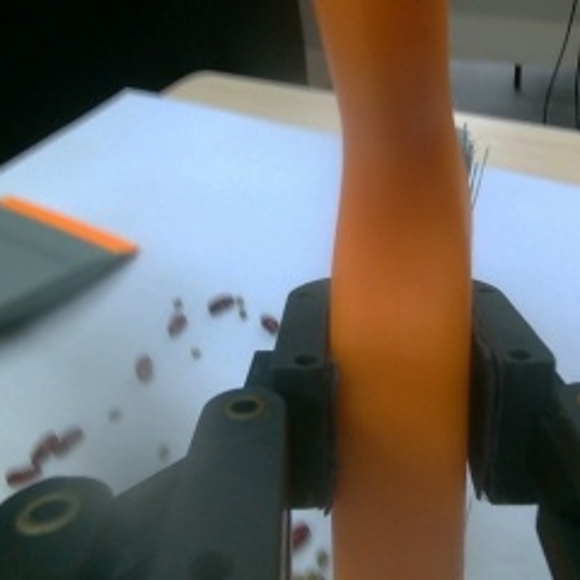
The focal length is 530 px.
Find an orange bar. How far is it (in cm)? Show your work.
Location: (402, 259)
Opposite edges: (333, 291), (471, 287)
Span in pixels = √((471 − 333)² + (291 − 287)²) = 138 px
Actual span ≈ 2.2 cm
Distance from the camera = focal length × actual span / span in pixels = 530 × 2.2 / 138 = 8.4 cm
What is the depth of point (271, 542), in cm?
4.8
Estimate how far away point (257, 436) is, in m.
0.064
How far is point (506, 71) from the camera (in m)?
1.863
